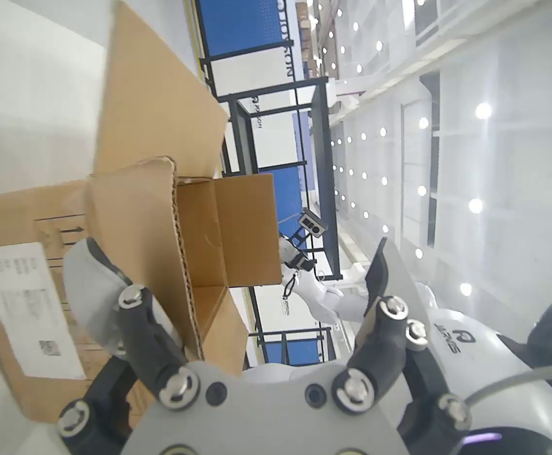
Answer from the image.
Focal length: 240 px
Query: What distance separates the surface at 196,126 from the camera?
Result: roughly 27.7 centimeters
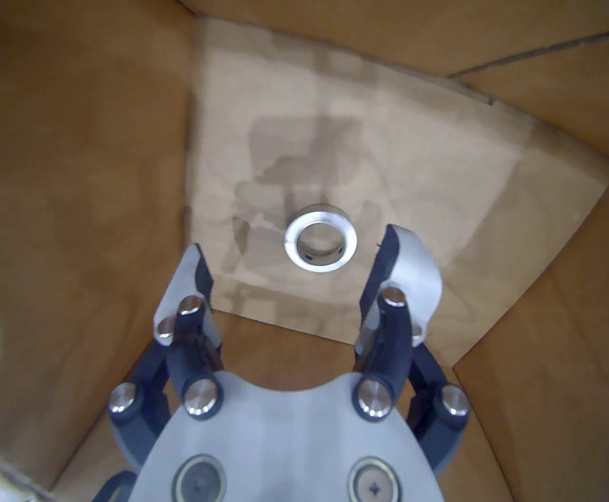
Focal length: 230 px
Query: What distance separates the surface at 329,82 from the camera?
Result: roughly 12.6 centimeters
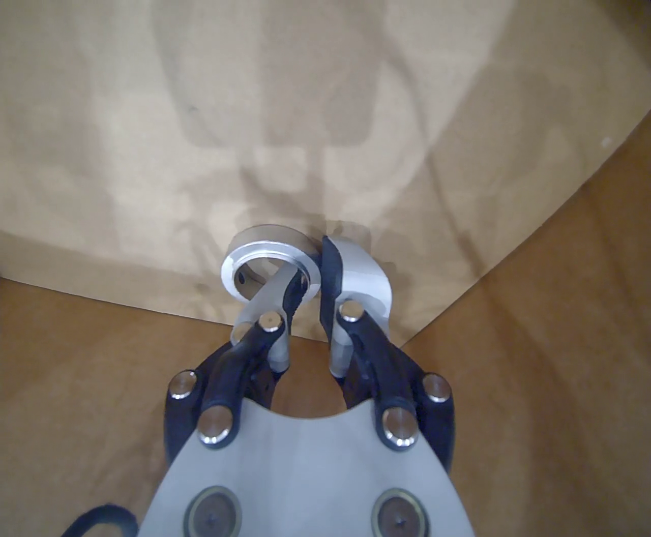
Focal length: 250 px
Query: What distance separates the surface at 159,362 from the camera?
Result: roughly 14.1 centimeters
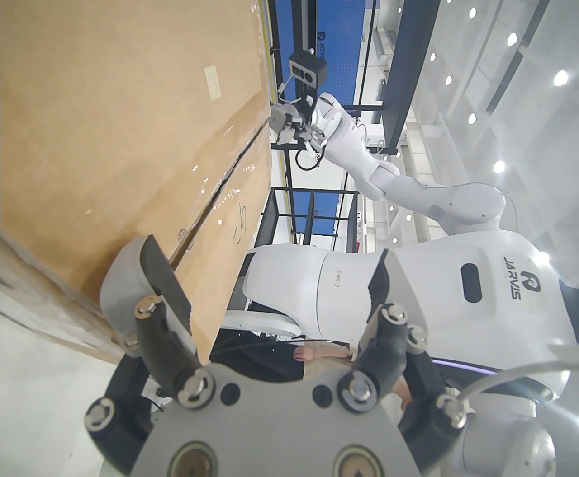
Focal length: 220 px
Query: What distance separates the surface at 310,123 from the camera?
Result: roughly 45.1 centimeters
